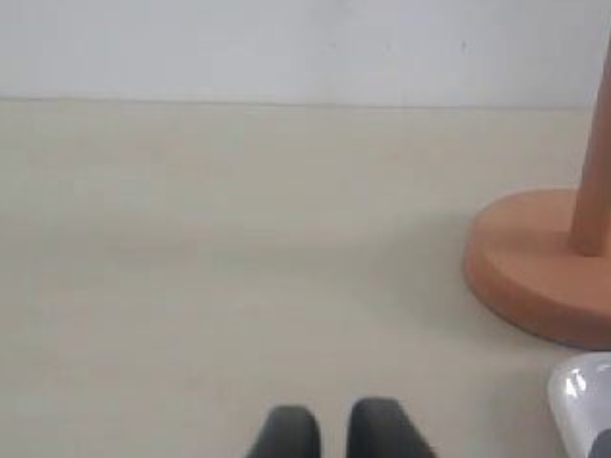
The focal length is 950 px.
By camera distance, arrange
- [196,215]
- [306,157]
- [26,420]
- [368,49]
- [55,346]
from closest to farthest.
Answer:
[26,420]
[55,346]
[196,215]
[306,157]
[368,49]

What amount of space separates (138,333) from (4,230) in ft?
0.416

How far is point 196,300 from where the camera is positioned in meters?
0.472

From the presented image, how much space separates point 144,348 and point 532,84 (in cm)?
37.8

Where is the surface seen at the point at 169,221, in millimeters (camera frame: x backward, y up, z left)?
(-540, 4, 77)

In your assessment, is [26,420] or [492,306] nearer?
[26,420]

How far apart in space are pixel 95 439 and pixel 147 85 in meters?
0.348

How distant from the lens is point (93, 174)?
0.590 meters

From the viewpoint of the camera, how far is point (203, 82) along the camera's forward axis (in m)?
0.677

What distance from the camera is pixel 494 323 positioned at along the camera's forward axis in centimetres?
46.1

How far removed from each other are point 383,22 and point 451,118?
0.083m

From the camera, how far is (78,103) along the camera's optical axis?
0.684 meters

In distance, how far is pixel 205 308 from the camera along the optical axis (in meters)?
0.467

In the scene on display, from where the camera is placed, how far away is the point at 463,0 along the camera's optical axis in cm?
65.0

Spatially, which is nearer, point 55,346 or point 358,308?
point 55,346

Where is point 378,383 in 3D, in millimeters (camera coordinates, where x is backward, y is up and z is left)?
(-418, -69, -32)

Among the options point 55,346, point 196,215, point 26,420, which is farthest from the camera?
point 196,215

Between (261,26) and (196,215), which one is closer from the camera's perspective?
(196,215)

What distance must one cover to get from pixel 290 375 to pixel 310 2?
1.031 ft

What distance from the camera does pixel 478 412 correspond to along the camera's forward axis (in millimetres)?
403

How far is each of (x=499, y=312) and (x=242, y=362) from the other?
0.130m

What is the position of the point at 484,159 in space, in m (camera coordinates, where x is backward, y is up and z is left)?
(-0.622, 0.046, -0.117)

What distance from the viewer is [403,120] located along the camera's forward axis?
2.204ft
